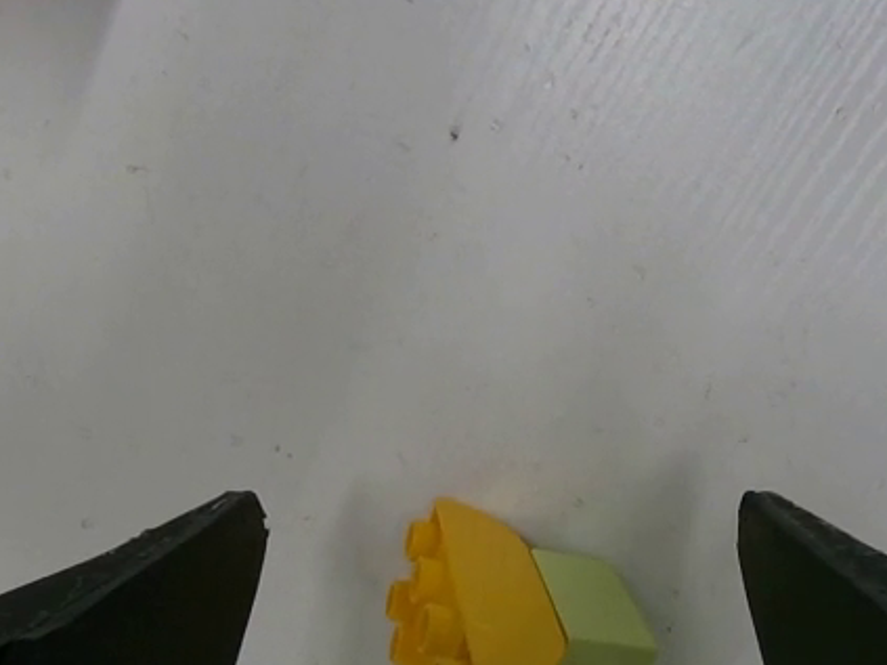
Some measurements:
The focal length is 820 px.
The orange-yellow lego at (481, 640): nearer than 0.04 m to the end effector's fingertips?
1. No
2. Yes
2.
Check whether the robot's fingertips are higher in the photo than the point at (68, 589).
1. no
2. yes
2.
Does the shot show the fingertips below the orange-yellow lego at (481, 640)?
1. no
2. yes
1.
